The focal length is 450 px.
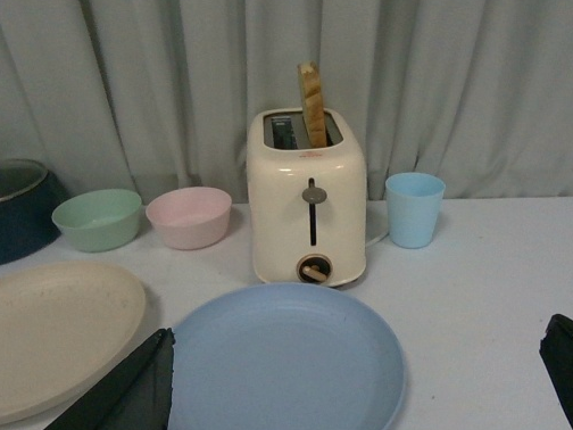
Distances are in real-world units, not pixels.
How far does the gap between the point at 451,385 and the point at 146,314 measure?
0.33 meters

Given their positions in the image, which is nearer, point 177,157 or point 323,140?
point 323,140

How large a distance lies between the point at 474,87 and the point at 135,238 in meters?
0.51

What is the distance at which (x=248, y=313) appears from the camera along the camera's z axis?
18.99 inches

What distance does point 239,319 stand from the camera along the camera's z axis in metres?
0.48

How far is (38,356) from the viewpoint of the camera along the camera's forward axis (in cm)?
44.8

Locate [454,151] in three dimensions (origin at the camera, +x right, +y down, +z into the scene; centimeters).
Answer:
(24.6, -9.3, 65.9)

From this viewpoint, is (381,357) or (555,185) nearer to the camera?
(381,357)

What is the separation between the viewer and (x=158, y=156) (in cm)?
68.3

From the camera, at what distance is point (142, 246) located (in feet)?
2.07

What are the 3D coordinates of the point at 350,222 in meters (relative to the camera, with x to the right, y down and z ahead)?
(0.069, 0.008, 0.483)

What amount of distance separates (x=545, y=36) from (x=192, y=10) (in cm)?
44.9

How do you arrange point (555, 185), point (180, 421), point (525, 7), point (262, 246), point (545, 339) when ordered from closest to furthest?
point (545, 339) < point (180, 421) < point (262, 246) < point (525, 7) < point (555, 185)

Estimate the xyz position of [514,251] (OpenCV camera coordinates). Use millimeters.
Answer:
(298, 48, 578)

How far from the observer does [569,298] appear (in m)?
0.49

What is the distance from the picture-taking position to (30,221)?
613 millimetres

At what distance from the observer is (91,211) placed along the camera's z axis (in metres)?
0.68

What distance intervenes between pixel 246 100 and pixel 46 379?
1.339 ft

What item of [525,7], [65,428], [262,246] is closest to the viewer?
[65,428]

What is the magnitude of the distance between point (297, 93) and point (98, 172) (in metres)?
0.33

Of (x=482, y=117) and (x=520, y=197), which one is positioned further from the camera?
(x=520, y=197)

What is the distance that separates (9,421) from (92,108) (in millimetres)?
420

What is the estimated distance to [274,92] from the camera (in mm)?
613
